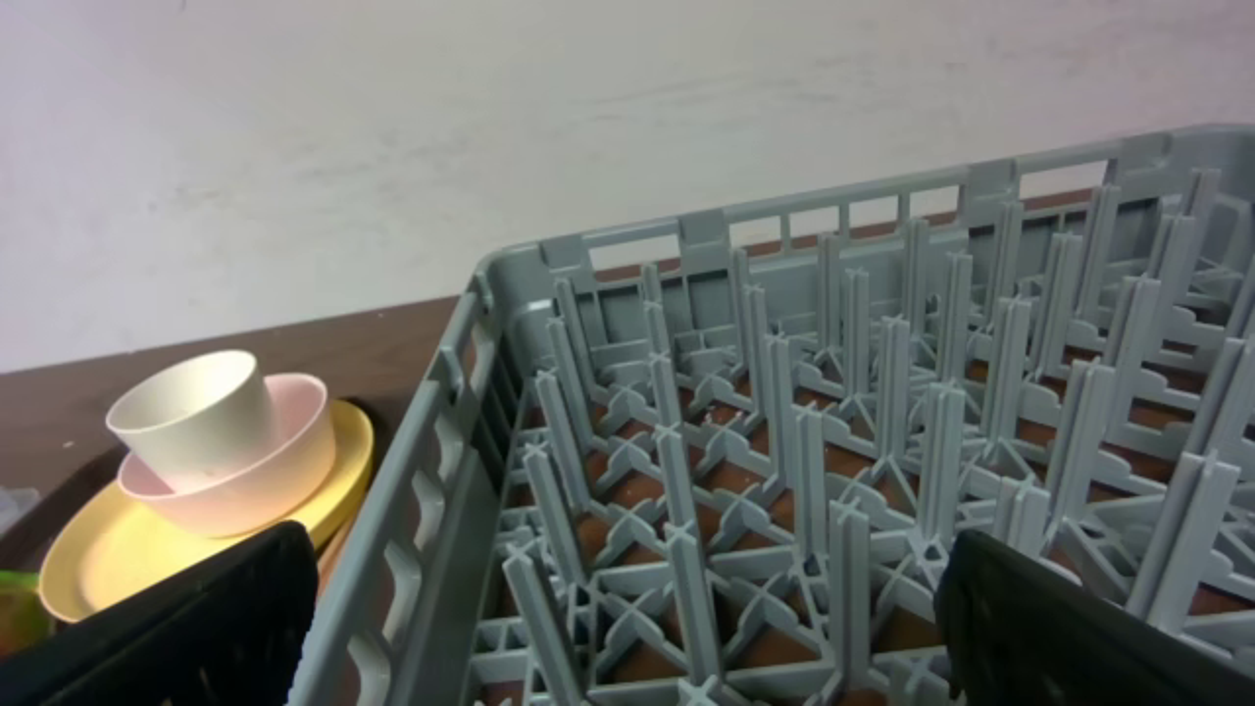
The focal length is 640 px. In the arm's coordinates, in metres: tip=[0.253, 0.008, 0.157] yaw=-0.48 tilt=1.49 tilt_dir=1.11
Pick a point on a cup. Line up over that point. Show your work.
Cup: at (193, 418)
Spot straight below the gripper: below the picture
Offset right in the picture ≈ -0.234 m
Offset up in the picture ≈ 0.193 m
Picture right, in the arm's axes = (cos(yaw), sin(yaw)) = (cos(-0.48), sin(-0.48)) = (0.887, -0.462)
Picture up, in the arm's axes = (-sin(yaw), cos(yaw)) = (0.462, 0.887)
Move = offset right × picture right + offset up × picture up = -0.234 × (0.887, -0.462) + 0.193 × (0.462, 0.887) = (-0.118, 0.279) m
New position = tip + move = (0.253, 0.008) + (-0.118, 0.279) = (0.135, 0.287) m
Distance to move = √((-0.118)² + 0.279²) = 0.303 m
Already lined up (within 0.02 m)? 0.303 ≥ 0.02, so no
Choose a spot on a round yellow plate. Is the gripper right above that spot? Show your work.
Round yellow plate: at (120, 550)
Spot straight below the gripper: below the picture
Offset right in the picture ≈ -0.334 m
Offset up in the picture ≈ 0.198 m
Picture right, in the arm's axes = (cos(yaw), sin(yaw)) = (cos(-0.48), sin(-0.48)) = (0.887, -0.462)
Picture up, in the arm's axes = (-sin(yaw), cos(yaw)) = (0.462, 0.887)
Move = offset right × picture right + offset up × picture up = -0.334 × (0.887, -0.462) + 0.198 × (0.462, 0.887) = (-0.205, 0.330) m
New position = tip + move = (0.253, 0.008) + (-0.205, 0.330) = (0.048, 0.338) m
Distance to move = √((-0.205)² + 0.330²) = 0.388 m
Lined up (within 0.02 m)? 0.388 ≥ 0.02, so no
